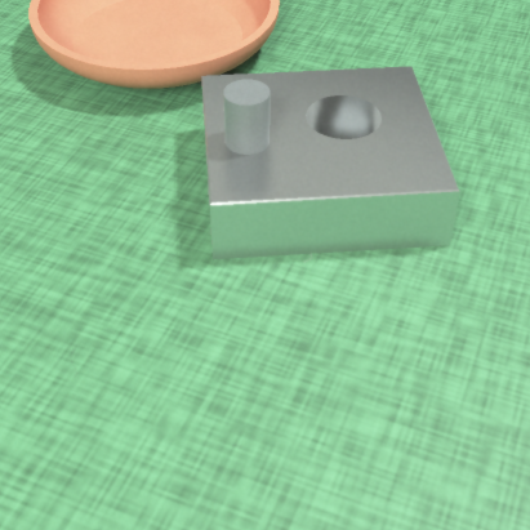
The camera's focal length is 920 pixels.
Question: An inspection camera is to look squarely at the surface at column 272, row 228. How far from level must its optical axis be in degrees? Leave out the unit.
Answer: 0

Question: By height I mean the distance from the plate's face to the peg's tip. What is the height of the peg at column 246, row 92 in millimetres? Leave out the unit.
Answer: 20

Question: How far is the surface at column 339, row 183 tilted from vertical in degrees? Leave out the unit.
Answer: 90

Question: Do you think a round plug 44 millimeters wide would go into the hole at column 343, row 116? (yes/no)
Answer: No.

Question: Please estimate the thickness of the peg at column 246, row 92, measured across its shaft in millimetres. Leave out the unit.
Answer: 15

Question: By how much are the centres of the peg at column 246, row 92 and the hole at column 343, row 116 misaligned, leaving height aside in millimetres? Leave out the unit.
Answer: 37

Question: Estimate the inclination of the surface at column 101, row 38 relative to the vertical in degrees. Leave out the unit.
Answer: 90

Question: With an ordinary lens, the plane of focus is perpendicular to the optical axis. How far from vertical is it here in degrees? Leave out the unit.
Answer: 44

